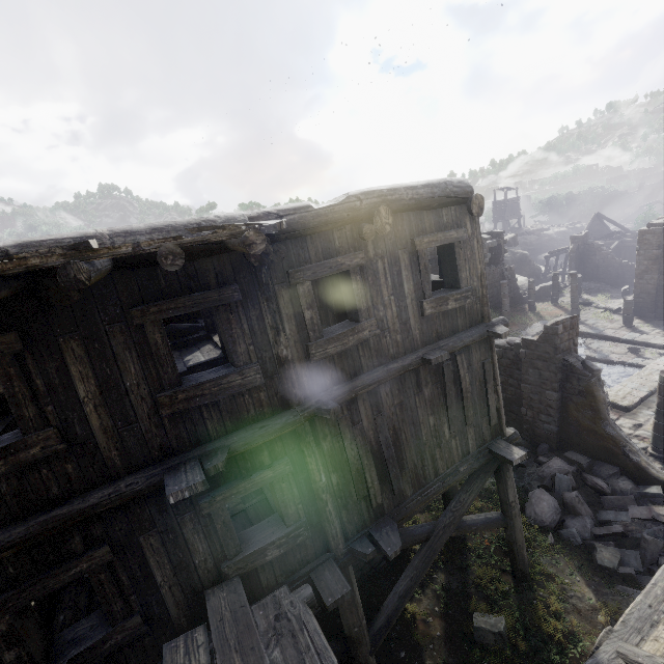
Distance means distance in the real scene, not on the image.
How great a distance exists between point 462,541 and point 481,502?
5.87ft

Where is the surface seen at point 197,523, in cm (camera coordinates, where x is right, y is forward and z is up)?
(-188, 465, -268)

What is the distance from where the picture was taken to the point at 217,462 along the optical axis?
4.30 m

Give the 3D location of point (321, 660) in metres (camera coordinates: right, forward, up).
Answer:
(-0.11, 3.33, -3.30)

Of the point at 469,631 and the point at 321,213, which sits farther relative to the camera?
the point at 469,631

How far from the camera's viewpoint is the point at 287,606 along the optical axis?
404cm

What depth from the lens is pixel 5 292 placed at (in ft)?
9.73

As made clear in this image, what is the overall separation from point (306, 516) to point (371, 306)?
363 centimetres

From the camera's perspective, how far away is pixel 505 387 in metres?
14.2

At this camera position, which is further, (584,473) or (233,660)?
(584,473)

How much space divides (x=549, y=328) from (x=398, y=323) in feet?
27.5

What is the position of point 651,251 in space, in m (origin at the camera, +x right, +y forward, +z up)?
(22.60, 23.52, 5.70)

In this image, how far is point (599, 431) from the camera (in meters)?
11.2

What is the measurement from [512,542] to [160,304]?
32.1 feet

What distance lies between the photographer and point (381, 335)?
19.0 ft

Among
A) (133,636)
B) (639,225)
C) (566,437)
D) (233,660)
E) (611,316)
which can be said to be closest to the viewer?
(233,660)

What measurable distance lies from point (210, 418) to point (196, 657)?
256cm

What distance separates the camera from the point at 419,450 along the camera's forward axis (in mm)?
6500

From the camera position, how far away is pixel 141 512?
14.1ft

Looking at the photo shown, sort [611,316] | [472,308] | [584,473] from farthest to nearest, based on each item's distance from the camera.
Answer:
[611,316]
[584,473]
[472,308]

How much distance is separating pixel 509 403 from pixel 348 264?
40.4ft

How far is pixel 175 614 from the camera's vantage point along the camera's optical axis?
4605 millimetres
